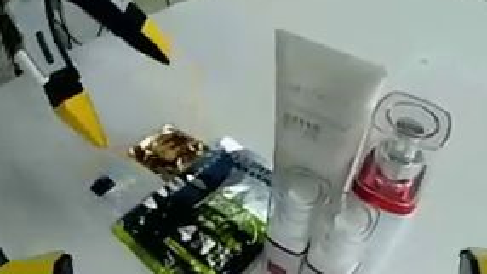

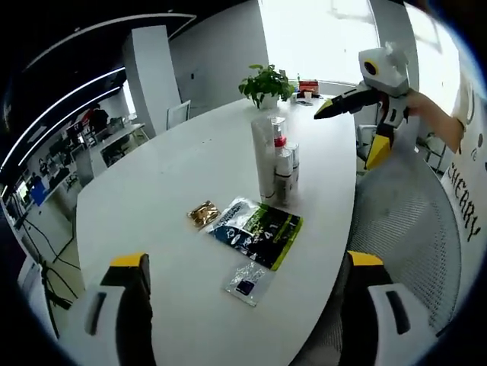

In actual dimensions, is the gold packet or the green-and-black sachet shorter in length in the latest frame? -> The gold packet
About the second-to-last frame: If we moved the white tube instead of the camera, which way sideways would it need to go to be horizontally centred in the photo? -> Left
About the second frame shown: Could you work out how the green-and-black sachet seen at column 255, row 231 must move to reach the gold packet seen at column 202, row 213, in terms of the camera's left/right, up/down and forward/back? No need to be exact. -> Left by 11cm, then up by 2cm, then forward by 6cm
